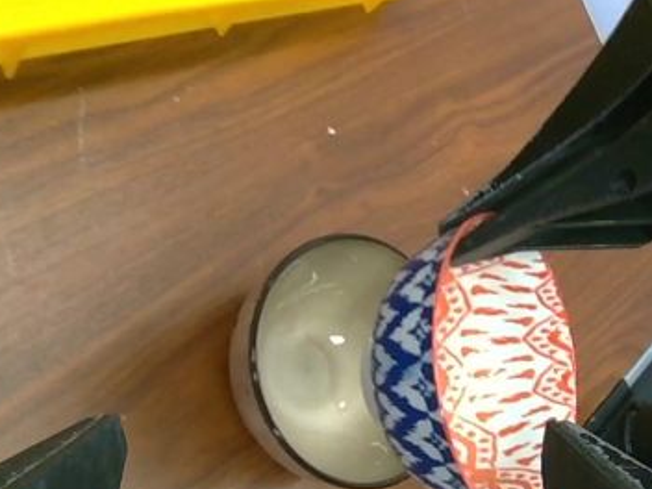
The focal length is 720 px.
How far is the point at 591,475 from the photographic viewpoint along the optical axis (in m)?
0.111

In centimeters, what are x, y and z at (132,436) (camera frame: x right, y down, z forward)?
(-9.4, 9.3, 34.9)

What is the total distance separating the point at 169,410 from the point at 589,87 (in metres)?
0.249

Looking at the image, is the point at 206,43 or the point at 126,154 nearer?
the point at 126,154

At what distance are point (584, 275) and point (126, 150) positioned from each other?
388mm

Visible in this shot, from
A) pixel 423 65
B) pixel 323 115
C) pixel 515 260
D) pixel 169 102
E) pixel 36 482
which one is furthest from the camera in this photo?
pixel 423 65

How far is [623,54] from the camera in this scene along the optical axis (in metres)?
0.217

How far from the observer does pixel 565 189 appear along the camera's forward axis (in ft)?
0.779

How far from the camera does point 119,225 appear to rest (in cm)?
37.5

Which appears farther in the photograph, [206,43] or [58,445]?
[206,43]

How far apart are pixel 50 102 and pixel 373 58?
22.7cm

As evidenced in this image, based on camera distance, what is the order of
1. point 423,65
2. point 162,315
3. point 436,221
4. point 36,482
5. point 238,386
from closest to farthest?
point 36,482
point 238,386
point 162,315
point 436,221
point 423,65

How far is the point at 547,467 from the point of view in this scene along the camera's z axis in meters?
0.138

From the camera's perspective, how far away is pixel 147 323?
369mm

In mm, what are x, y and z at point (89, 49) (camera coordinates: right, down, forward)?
(-122, -100, 392)

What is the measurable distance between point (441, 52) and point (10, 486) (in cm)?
50.8

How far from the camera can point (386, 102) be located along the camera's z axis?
510 millimetres

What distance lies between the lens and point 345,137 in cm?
48.0

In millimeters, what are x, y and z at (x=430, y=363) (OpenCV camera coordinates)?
(33, 37, 222)

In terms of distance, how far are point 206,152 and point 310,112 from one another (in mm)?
83

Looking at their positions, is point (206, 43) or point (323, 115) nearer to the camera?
point (206, 43)

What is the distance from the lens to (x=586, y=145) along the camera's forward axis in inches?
9.24

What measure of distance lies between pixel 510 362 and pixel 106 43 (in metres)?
0.258
